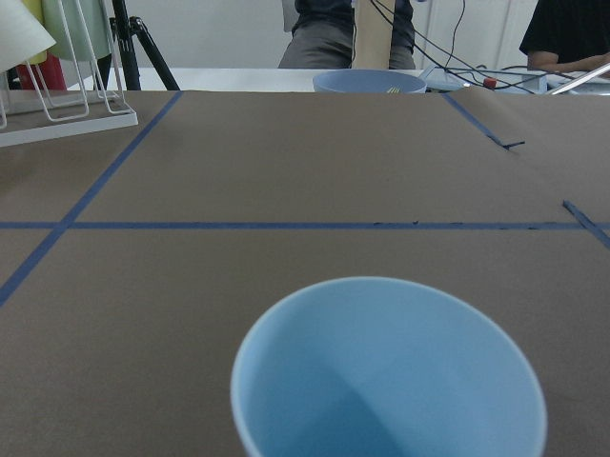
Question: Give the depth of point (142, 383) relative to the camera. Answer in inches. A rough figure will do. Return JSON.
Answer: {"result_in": 8}

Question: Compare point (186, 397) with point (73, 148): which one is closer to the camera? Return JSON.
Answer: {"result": "point (186, 397)"}

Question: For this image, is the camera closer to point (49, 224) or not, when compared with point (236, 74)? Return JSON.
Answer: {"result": true}

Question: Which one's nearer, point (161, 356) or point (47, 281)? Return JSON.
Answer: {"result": "point (161, 356)"}

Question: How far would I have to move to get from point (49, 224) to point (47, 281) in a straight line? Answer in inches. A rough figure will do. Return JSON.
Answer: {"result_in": 3}

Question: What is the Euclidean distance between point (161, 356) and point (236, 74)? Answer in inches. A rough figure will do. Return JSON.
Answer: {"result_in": 44}

